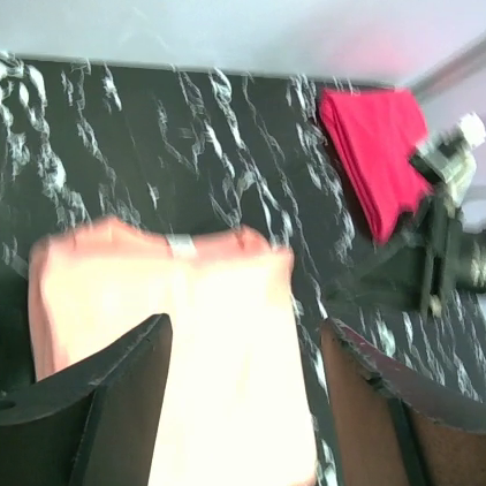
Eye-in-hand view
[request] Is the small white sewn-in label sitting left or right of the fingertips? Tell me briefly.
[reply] Going by the photo, left.
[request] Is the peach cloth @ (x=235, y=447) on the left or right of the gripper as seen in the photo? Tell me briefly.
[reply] The answer is left.
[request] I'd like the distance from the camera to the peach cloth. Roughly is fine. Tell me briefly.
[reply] About 14 inches.
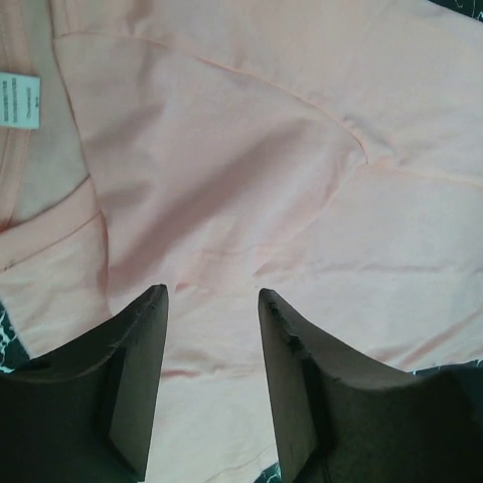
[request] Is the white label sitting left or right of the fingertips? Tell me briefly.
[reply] Going by the photo, left.
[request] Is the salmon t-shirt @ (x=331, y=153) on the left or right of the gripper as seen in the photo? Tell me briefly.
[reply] The answer is right.
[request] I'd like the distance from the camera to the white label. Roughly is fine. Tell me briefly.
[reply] About 8 inches.
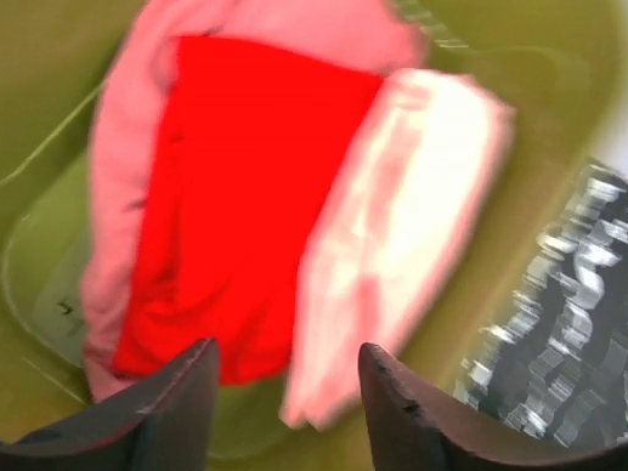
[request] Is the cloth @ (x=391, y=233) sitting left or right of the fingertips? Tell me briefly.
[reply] Going by the photo, right.
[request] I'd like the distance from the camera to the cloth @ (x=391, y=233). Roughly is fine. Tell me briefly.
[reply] About 11 inches.
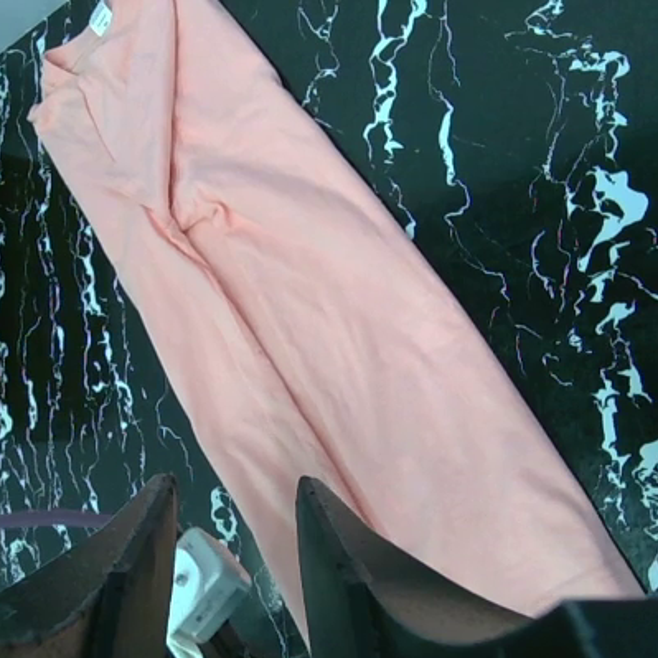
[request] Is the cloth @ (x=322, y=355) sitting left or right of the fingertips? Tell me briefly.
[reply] Going by the photo, right.
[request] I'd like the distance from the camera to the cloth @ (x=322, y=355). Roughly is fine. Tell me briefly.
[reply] About 18 inches.
